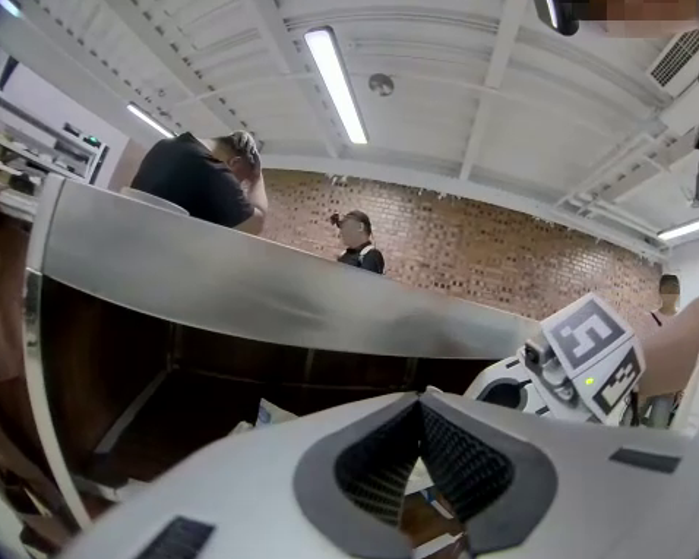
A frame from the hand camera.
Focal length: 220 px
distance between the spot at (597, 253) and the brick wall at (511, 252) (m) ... 1.29
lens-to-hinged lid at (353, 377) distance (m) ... No hinged lid in this image
